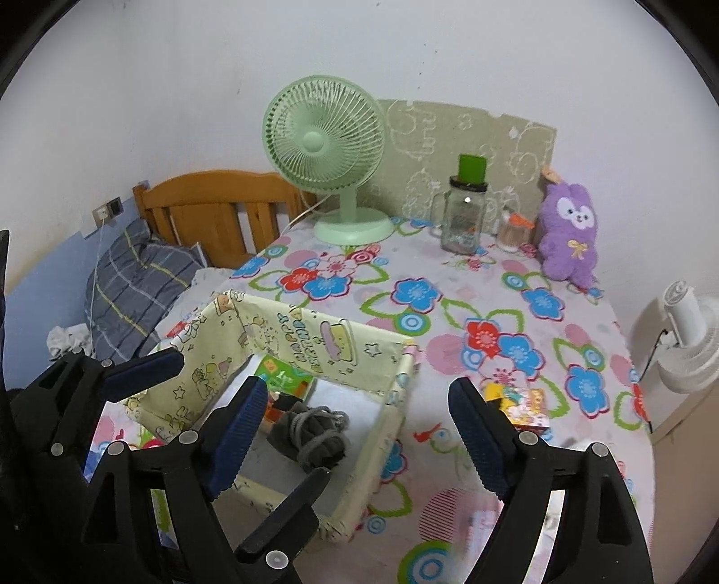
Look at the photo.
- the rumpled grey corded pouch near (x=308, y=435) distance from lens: 196 mm
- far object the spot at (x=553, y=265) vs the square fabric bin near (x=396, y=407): the spot at (x=553, y=265)
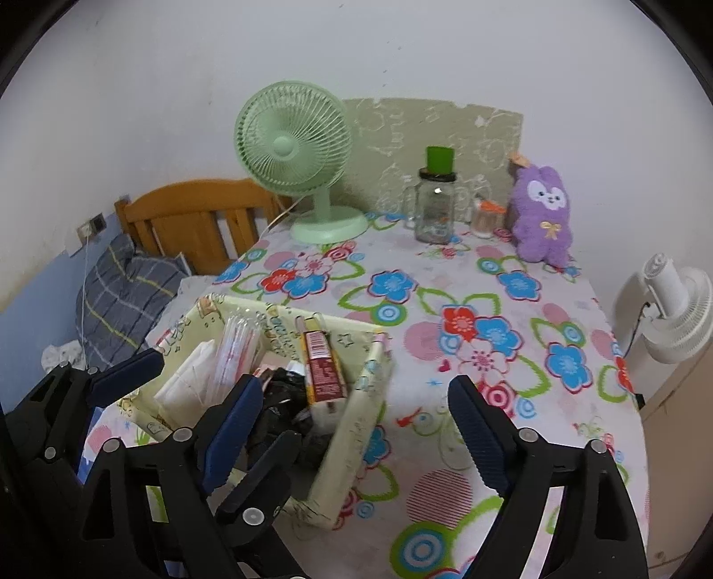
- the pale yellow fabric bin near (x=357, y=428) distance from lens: 159 mm
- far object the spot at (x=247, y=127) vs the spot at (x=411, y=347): the spot at (x=247, y=127)
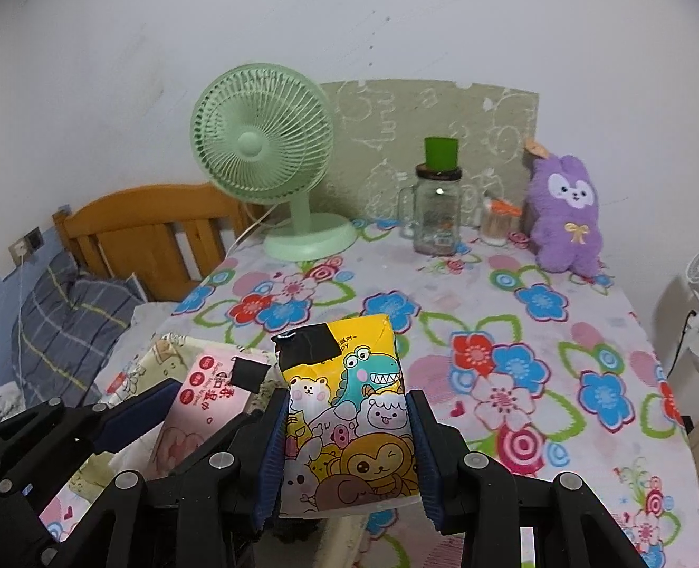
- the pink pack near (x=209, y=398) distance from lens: 136 mm
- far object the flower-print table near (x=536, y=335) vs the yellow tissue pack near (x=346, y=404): the flower-print table
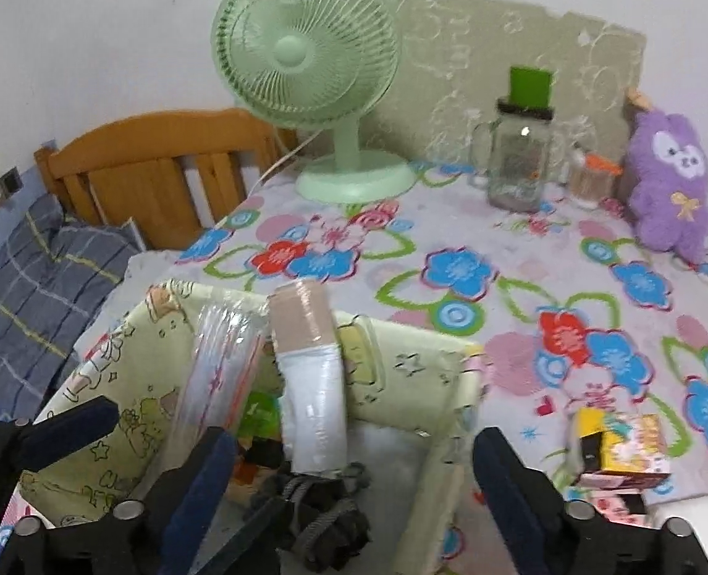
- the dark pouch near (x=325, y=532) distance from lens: 146 mm
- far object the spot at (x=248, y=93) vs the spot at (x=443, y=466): the spot at (x=248, y=93)
